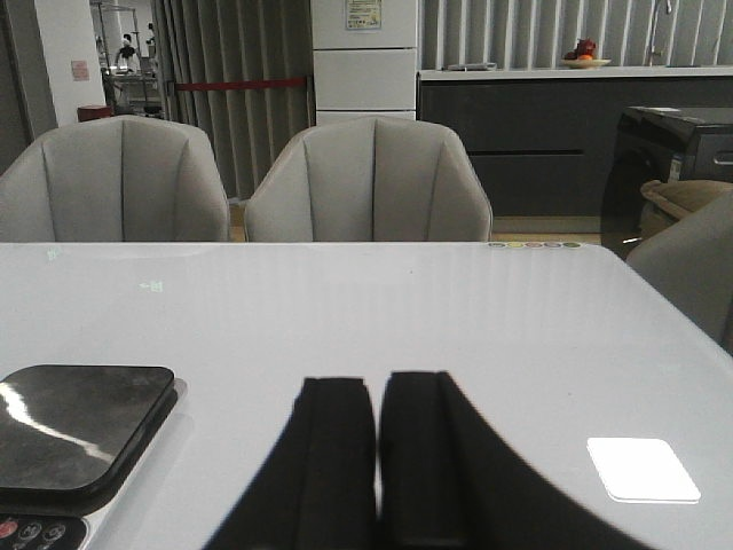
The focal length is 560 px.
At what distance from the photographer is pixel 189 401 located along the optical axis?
18.82 inches

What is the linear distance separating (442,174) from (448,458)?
3.358 ft

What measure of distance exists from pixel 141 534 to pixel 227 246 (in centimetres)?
57.4

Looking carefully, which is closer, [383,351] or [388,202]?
[383,351]

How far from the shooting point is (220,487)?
1.250 ft

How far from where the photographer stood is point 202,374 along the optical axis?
0.522 metres

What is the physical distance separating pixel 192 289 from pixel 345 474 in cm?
66.8

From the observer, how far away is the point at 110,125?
1186mm

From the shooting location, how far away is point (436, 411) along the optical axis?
107 millimetres

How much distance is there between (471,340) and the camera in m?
0.574

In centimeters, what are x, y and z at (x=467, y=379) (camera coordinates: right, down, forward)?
(9.4, 10.6, 50.5)

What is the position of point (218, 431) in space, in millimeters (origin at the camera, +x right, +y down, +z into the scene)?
(-112, 131, 439)

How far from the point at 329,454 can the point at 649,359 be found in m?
0.528

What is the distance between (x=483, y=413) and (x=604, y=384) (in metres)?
0.120

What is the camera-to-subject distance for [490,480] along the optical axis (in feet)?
0.261

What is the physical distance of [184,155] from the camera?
1138mm

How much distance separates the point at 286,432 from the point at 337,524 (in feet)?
0.098

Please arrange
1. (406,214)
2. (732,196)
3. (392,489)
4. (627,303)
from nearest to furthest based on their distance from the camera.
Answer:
(392,489), (627,303), (732,196), (406,214)

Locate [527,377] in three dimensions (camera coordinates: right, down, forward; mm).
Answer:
(147, 104, 507)

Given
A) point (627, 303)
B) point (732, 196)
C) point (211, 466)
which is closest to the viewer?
point (211, 466)

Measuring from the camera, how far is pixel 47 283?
74.8 cm

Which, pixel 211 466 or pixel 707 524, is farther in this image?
pixel 211 466

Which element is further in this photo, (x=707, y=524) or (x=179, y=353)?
(x=179, y=353)
